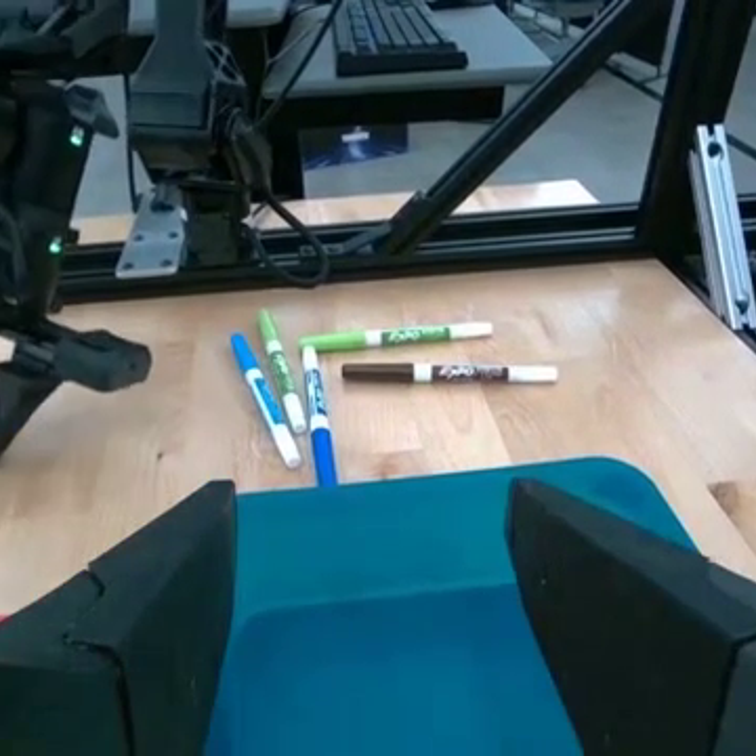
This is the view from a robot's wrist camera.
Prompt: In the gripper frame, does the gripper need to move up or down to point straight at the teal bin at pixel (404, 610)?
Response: down

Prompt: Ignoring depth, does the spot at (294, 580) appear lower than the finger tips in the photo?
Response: yes

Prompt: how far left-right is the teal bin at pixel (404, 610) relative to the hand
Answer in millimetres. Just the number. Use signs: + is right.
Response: 35

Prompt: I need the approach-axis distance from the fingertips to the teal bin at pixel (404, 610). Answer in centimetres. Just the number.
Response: 15.7

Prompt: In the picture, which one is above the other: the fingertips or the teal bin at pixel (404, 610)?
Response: the fingertips

